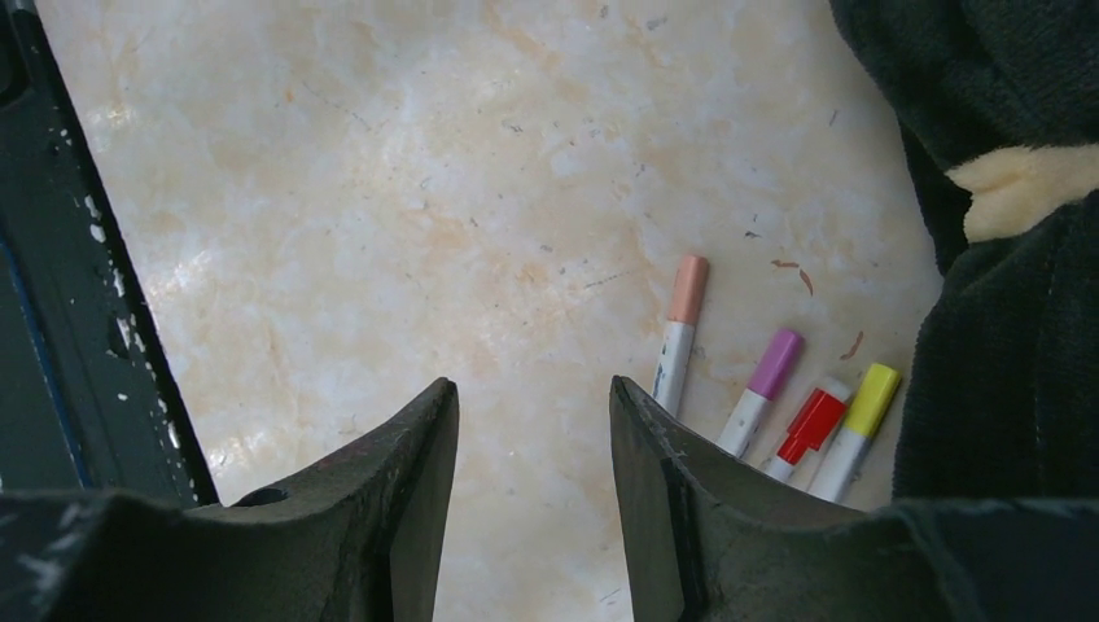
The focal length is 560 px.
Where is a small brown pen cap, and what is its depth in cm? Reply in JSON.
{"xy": [692, 272], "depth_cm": 24.8}
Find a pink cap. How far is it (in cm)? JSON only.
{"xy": [784, 349], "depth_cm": 23.7}
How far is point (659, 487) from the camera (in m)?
0.088
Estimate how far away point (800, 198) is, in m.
0.246
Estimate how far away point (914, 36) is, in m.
0.160
